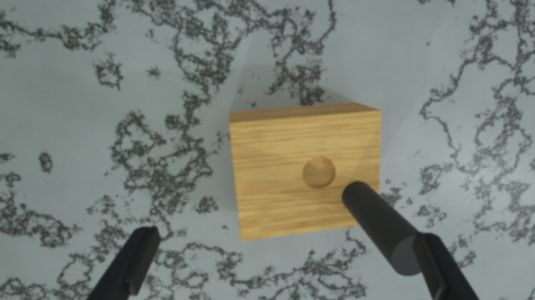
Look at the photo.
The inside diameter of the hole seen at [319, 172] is 0.02 m.
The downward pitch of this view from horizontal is 74 degrees.
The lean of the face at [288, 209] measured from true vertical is 90 degrees.
